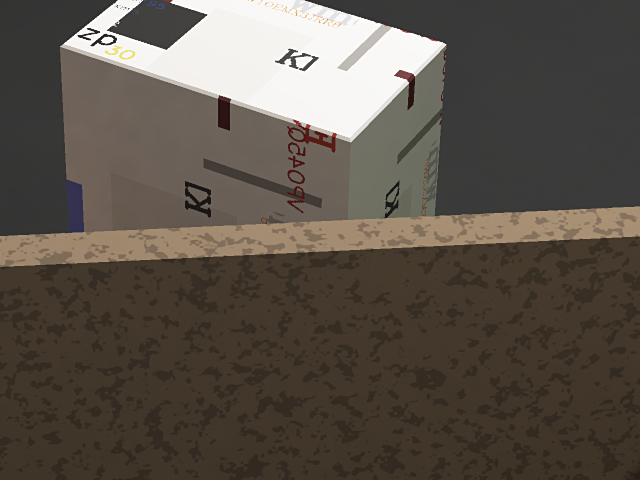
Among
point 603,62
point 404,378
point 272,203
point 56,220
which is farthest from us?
point 603,62

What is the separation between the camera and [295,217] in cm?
63.5

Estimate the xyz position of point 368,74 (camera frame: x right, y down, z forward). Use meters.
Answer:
(0.014, -0.047, 0.637)

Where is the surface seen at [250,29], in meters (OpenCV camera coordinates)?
(-0.020, -0.061, 0.655)

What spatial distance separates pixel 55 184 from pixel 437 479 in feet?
1.263

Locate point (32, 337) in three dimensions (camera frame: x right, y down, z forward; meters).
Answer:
(-0.064, 0.022, 0.502)

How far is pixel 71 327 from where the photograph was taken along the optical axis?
50.2 centimetres

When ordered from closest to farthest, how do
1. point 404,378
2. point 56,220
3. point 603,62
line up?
point 404,378
point 56,220
point 603,62

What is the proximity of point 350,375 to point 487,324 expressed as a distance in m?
0.034

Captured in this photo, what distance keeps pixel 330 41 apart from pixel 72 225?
10.0cm

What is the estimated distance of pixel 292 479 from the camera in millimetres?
537

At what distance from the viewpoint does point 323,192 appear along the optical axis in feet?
2.051

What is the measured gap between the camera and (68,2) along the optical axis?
39.65 inches

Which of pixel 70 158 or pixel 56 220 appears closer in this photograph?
pixel 70 158

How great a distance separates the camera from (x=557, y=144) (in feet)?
3.039

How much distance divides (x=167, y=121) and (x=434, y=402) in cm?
15.1

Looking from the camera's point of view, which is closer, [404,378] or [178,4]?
[404,378]

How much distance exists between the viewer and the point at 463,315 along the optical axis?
0.512m

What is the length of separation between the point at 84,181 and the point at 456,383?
18.5 cm

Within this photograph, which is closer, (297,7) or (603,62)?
(297,7)

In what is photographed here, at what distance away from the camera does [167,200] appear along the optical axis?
2.156 feet

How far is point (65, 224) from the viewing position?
873 mm
